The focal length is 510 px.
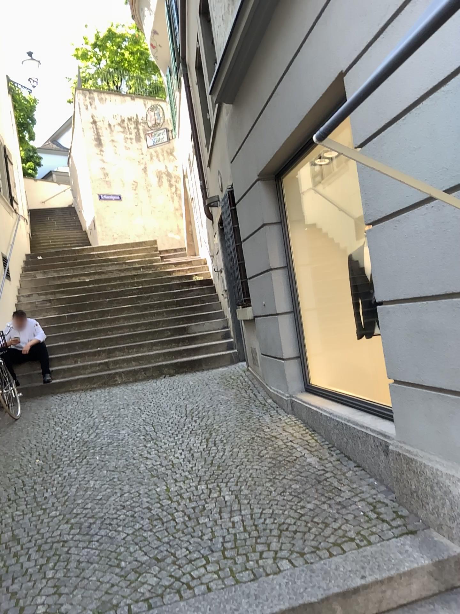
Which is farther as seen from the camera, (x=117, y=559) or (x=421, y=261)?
(x=117, y=559)

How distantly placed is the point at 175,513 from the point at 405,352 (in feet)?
5.08

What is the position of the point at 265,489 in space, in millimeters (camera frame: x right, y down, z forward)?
(207, 1086, 3025)

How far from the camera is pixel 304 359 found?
4.50 meters

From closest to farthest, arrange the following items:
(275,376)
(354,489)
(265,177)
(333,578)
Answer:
(333,578), (354,489), (265,177), (275,376)

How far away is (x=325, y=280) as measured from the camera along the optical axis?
15.1 ft

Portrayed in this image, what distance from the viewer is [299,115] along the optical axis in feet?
10.9

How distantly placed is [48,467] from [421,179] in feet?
11.1

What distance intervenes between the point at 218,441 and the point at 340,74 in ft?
8.98

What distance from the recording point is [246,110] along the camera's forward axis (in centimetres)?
452

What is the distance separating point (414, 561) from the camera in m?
2.14

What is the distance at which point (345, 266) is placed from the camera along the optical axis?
465 centimetres

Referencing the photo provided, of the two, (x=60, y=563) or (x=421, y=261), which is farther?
(x=60, y=563)

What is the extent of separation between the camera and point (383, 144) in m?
2.38

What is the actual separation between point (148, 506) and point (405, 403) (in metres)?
1.60

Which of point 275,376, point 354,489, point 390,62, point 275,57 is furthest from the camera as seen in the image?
point 275,376

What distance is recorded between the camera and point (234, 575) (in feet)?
7.22

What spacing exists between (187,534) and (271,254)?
2.57 metres

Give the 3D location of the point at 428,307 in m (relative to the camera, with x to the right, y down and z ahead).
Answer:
(0.85, 0.01, 2.21)

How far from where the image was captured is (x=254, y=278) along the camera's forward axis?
4.76 m

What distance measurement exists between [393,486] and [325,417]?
0.91 metres

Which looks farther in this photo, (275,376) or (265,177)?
(275,376)

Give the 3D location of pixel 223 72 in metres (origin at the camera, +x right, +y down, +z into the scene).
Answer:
(-0.07, -2.03, 4.46)
